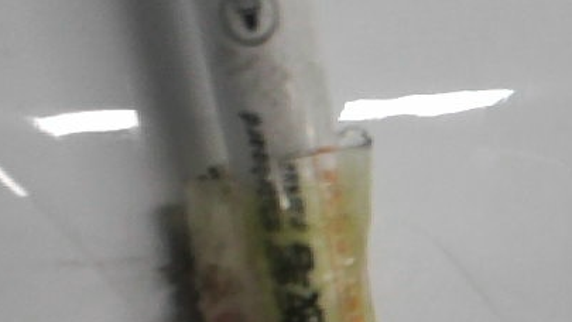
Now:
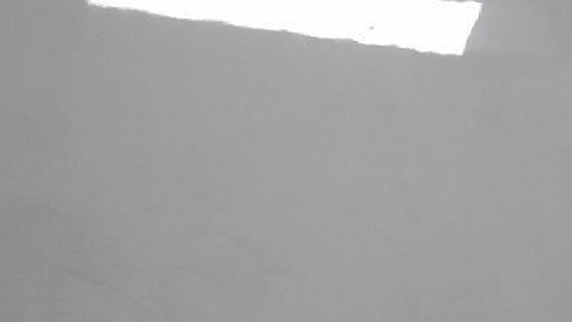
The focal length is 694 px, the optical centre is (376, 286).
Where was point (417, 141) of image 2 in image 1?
out of view
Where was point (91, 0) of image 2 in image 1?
out of view
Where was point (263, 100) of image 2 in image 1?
out of view
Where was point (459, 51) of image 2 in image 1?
out of view
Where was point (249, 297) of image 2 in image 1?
out of view
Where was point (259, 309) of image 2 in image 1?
out of view
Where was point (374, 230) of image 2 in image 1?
out of view
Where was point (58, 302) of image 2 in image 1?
out of view
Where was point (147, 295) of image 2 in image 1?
out of view
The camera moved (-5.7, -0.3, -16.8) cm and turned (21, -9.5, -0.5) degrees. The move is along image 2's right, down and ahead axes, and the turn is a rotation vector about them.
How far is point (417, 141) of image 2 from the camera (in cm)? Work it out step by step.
Match in image 1: out of view, so can't triangulate
Depth ≈ 27.1 cm
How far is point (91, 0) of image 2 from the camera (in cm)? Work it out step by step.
Match in image 1: out of view, so can't triangulate
Depth ≈ 22.4 cm
